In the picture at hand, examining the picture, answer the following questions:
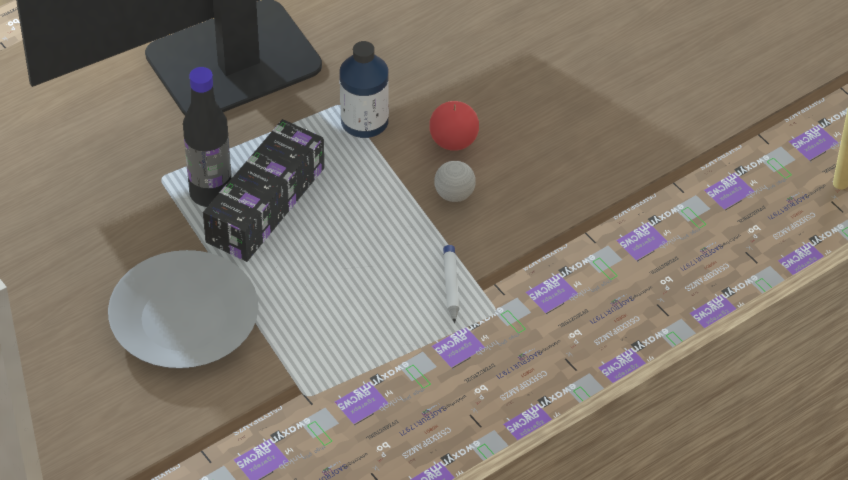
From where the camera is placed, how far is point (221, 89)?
11.874 feet

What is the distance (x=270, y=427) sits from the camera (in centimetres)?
419.9

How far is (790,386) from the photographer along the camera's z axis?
10.853 feet

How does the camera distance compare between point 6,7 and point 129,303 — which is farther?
point 6,7

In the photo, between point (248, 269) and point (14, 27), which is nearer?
point (248, 269)

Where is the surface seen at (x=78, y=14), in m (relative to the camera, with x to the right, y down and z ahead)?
(-0.467, -0.305, 3.437)

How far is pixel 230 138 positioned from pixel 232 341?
1.228 ft

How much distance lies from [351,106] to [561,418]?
2.333ft

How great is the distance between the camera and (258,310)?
3375mm

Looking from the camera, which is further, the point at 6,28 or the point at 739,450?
the point at 6,28

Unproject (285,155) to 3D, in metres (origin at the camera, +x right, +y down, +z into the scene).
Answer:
(-0.189, -0.115, 3.465)

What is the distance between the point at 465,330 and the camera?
433.3 cm

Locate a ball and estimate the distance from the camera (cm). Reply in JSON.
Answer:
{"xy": [454, 181], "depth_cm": 345.8}

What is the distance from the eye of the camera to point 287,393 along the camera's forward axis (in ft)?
10.82

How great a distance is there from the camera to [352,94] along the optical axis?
3511 millimetres

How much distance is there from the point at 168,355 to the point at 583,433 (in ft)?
1.97

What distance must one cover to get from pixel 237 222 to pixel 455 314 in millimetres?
316

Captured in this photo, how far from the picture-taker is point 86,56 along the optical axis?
137.86 inches

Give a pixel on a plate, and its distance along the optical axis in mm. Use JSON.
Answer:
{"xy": [183, 309], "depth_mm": 3370}
